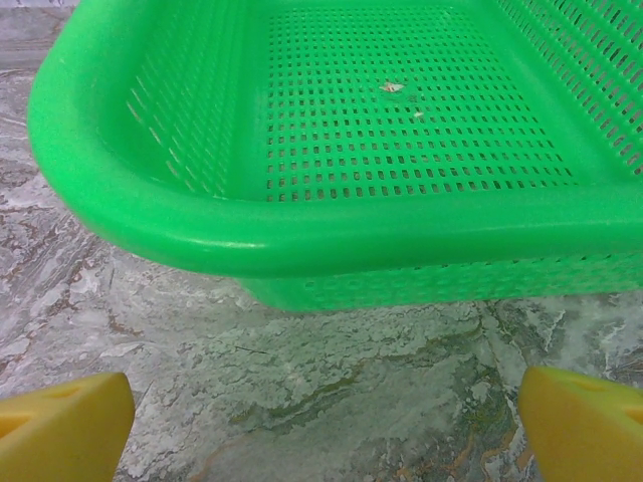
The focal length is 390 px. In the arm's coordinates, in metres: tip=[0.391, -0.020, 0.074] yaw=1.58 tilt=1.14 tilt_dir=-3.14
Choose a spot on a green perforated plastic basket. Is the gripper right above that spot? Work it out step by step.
Green perforated plastic basket: pixel (302, 236)
Where the gripper would land: (325, 445)
Offset right in the image ≈ -0.005 m
Offset up in the image ≈ 0.015 m
Image right, in the arm's axes = (cos(yaw), sin(yaw)) = (cos(1.58), sin(1.58)) = (-0.009, 1.000)
Image up, in the arm's axes = (-sin(yaw), cos(yaw)) = (-1.000, -0.009)
Move = offset right * image right + offset up * image up = -0.005 * (-0.009, 1.000) + 0.015 * (-1.000, -0.009) = (-0.015, -0.005) m
Target = tip + move = (0.391, -0.020) + (-0.015, -0.005) = (0.376, -0.025) m
Length of the move = sqrt((-0.015)^2 + (-0.005)^2) = 0.016 m
Lined up (within 0.02 m)? 0.016 < 0.02, so yes
